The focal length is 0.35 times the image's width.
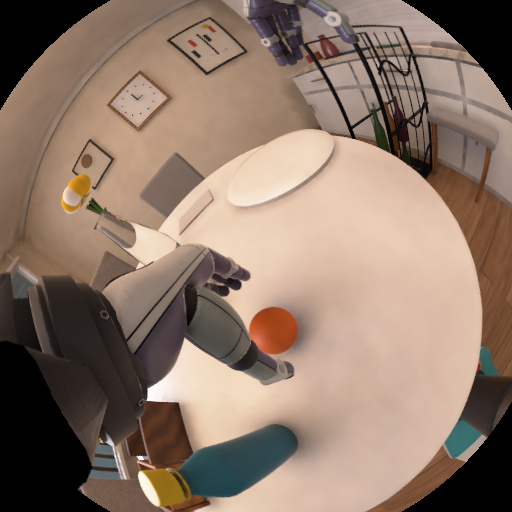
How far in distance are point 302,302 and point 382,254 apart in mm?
118

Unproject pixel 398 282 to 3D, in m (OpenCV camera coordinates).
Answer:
(0.158, 0.029, 0.151)

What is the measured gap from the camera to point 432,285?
12.1cm

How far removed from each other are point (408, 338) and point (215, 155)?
89.71 inches

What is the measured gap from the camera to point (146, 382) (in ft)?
0.139

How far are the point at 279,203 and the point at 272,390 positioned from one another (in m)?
0.320

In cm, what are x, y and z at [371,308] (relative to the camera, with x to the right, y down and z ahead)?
(12.5, 5.7, 15.9)

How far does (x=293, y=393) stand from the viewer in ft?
0.517

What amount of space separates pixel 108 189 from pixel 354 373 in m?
2.568

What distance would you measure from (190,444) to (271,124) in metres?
2.632

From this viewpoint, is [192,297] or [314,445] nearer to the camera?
[192,297]

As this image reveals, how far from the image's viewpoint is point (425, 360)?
3.66 inches

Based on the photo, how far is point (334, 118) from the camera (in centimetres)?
142.1

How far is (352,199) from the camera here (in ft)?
0.792

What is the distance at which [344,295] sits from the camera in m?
0.186

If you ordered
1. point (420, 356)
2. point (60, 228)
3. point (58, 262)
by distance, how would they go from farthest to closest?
1. point (58, 262)
2. point (60, 228)
3. point (420, 356)

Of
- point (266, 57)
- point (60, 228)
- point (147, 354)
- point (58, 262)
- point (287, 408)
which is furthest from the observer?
point (58, 262)

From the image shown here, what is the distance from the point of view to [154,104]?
1.194 m

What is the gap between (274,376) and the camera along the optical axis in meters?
0.101

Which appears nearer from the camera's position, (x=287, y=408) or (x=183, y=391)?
(x=287, y=408)

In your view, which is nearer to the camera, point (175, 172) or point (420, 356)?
point (420, 356)

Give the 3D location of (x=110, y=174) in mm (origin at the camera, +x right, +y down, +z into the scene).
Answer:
(-1745, -978, 1461)

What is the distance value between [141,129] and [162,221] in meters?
1.236
